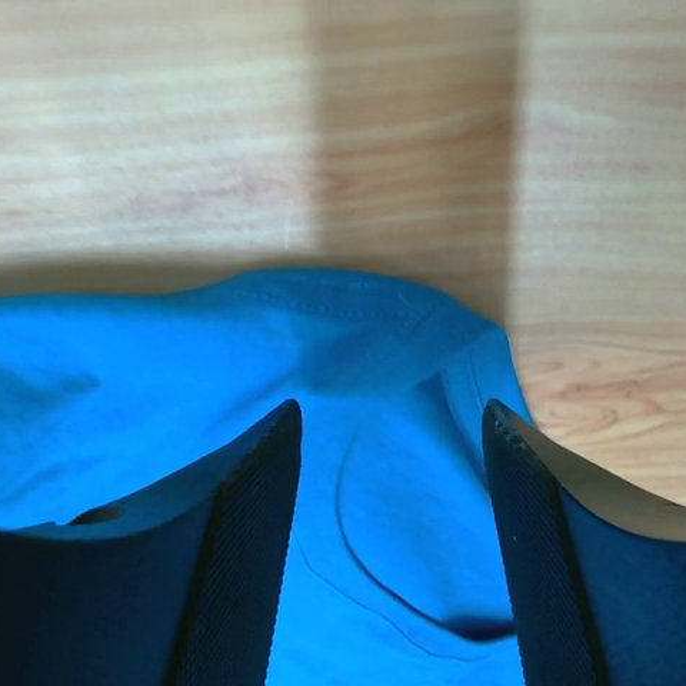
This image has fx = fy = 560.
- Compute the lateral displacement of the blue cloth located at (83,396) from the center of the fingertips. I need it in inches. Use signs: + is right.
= -3.6
